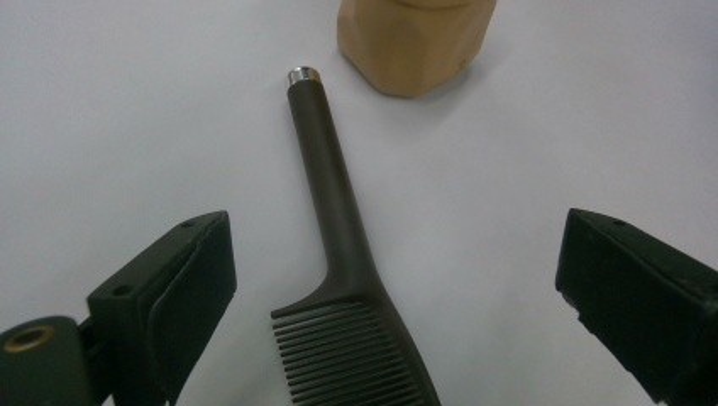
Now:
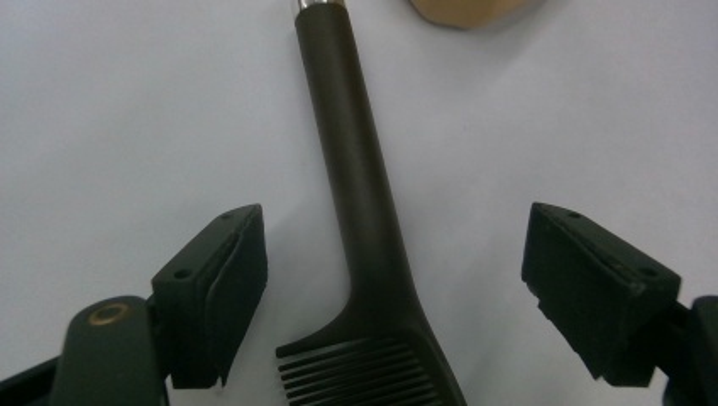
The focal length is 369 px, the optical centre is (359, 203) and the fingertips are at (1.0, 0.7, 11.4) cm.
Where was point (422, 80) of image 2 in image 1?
[379, 131]
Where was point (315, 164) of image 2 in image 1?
[301, 188]
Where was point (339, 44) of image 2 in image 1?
[317, 105]
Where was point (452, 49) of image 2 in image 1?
[401, 111]
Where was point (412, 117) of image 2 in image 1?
[372, 156]
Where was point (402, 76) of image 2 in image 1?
[363, 129]
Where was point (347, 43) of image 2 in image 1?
[323, 104]
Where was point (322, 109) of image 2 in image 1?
[305, 146]
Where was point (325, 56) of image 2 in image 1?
[307, 112]
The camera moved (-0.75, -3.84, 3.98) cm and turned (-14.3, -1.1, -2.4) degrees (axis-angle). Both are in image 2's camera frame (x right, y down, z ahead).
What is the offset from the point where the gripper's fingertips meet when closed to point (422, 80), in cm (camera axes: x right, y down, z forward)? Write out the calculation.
In image 1: (379, 131)
Lens distortion: small
Without the rotation = (379, 131) rotated by (14.3, 1.1, 2.4) degrees = (393, 29)
Parallax in y = 29 - 80 = -51 px
Pixels from centre = 29 - 203 = -174 px
Depth = (focal length × move down - pixels from centre × move ahead) / parallax = (369 × (-3.84) - (-174) × 3.98) / (-51) = (-1416.96 - (-692.52)) / (-51) = -724.44 / (-51) = 14.2 cm
Right of the camera = (x - centre x) × depth / focal length = (422 - 359) × 14.2 / 369 = 2.4 cm
Down from the camera = (y - centre y) × depth / focal length = (80 - 203) × 14.2 / 369 = -4.7 cm
From the fingertips = (right, down, depth) - fingertips = (2.4, -4.7, 14.2) - (1.0, 0.7, 11.4) = (1.4, -5.4, 2.8) cm
Between the fingers? no
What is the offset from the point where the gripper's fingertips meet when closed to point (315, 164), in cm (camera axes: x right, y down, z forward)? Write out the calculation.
In image 1: (301, 188)
Lens distortion: small
Without the rotation = (301, 188) rotated by (14.3, 1.1, 2.4) degrees = (309, 91)
Parallax in y = 91 - 164 = -73 px
Pixels from centre = 91 - 203 = -112 px
Depth = (focal length × move down - pixels from centre × move ahead) / parallax = (369 × (-3.84) - (-112) × 3.98) / (-73) = (-1416.96 - (-445.76)) / (-73) = -971.2 / (-73) = 13.3 cm
Right of the camera = (x - centre x) × depth / focal length = (315 - 359) × 13.3 / 369 = -1.6 cm
Down from the camera = (y - centre y) × depth / focal length = (164 - 203) × 13.3 / 369 = -1.4 cm
From the fingertips = (right, down, depth) - fingertips = (-1.6, -1.4, 13.3) - (1.0, 0.7, 11.4) = (-2.6, -2.1, 1.9) cm
Between the fingers? no
